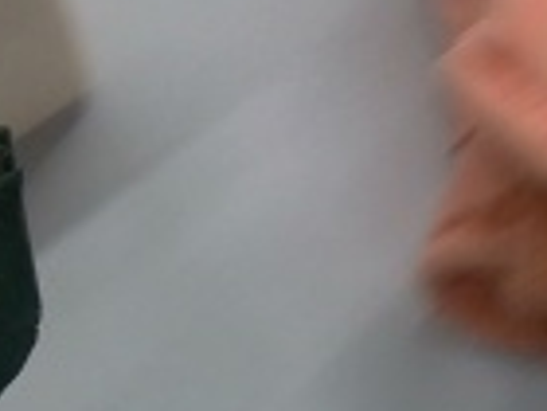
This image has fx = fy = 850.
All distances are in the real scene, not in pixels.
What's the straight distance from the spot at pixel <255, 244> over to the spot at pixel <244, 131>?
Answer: 2.8 centimeters
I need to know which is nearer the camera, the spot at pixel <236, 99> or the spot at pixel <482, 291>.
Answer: The spot at pixel <482, 291>
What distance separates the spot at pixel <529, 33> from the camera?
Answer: 9.8 centimeters
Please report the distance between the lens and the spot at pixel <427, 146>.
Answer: 19.6 centimeters
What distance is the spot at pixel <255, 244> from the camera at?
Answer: 18.5 centimeters
